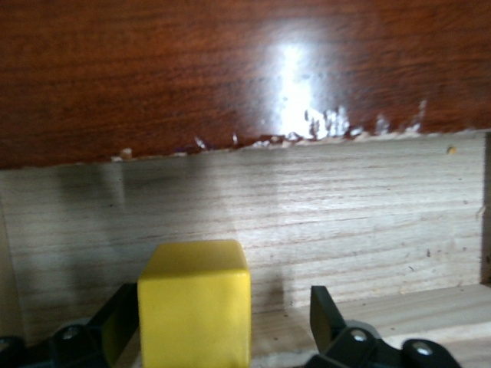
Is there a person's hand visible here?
No

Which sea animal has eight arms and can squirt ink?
An octopus

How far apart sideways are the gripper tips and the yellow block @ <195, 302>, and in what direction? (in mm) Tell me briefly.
It's 12 mm to the left.

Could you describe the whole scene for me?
A glossy reddish-brown wooden panel with a chipped edge runs across the top, above a pale, unfinished wooden interior that looks like a drawer. Near the bottom, a bright yellow block sits by one of two black gripper fingers. A bright light reflects off the polished wood.

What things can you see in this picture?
A yellow block, black gripper fingers, pale wood surfaces, and a glossy reddish-brown wooden panel

